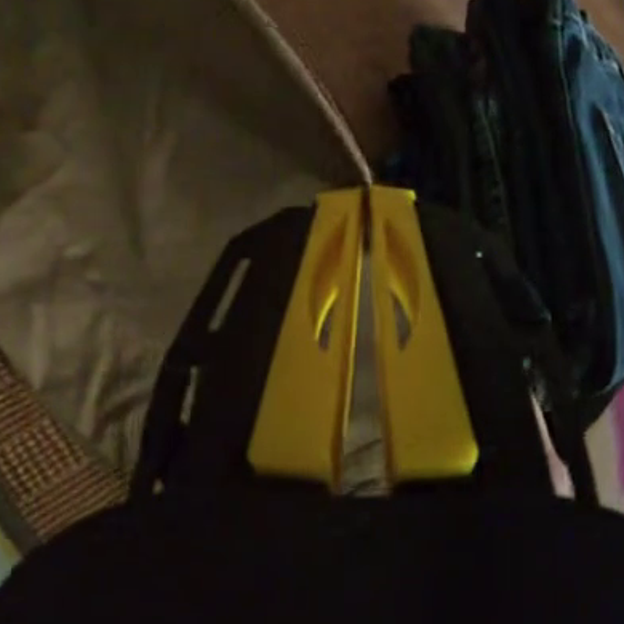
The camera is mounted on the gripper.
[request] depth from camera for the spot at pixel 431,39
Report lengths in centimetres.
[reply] 38.2 centimetres
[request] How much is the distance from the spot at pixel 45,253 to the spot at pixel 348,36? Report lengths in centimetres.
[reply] 41.6 centimetres
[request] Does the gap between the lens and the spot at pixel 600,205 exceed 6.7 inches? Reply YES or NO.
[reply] YES
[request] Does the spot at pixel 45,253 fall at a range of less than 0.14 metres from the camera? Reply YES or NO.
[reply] NO
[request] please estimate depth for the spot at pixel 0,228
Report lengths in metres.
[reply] 0.287 metres
